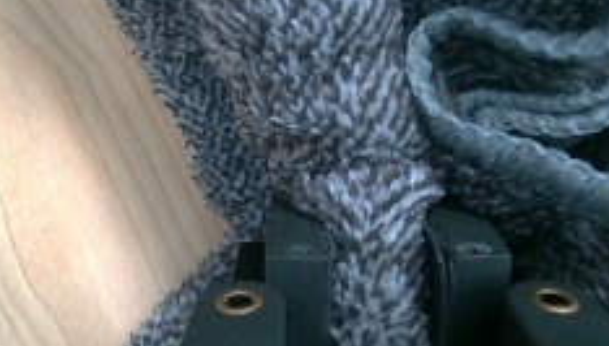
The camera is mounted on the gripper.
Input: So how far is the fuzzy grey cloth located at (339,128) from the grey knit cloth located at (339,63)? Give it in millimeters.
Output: Somewhere around 9 mm.
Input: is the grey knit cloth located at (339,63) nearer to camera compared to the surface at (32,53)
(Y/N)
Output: Y
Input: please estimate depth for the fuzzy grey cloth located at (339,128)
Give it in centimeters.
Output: About 8.2 cm from the camera.
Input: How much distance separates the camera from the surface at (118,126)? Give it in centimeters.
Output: It's 12.4 cm away.
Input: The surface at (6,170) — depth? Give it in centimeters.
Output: It's 11.5 cm away.
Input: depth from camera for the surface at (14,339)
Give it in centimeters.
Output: Around 10.7 cm.
